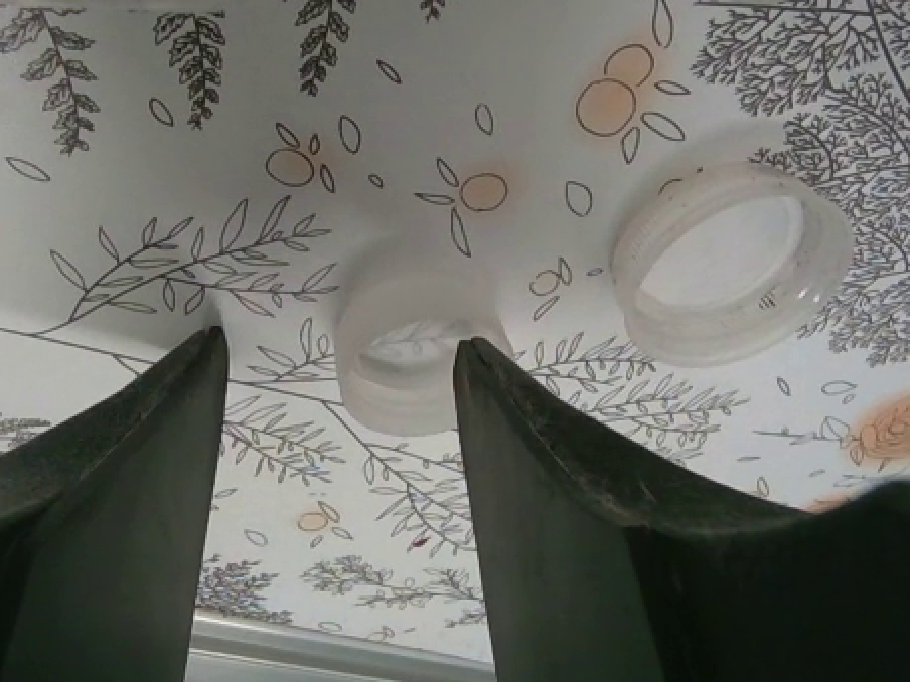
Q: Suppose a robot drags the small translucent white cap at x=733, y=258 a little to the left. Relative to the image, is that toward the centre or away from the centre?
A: toward the centre
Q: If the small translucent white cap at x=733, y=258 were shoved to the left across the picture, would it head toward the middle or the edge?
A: the middle
